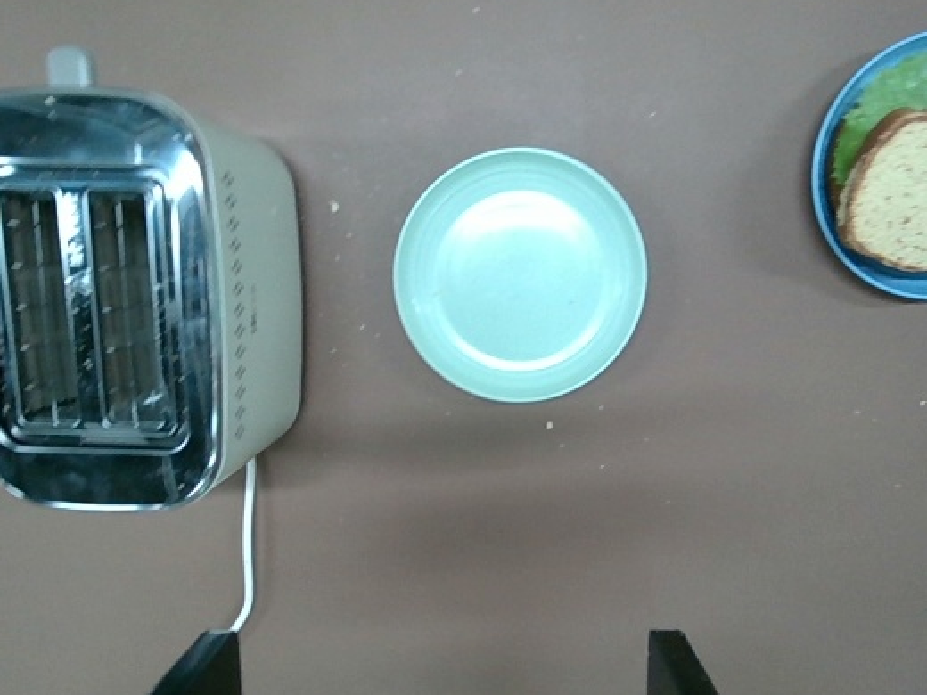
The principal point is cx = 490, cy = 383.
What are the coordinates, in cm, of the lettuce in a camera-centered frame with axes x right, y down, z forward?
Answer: (32.4, -22.5, 50.9)
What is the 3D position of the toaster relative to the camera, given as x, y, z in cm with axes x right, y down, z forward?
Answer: (-22.2, -6.6, 42.3)
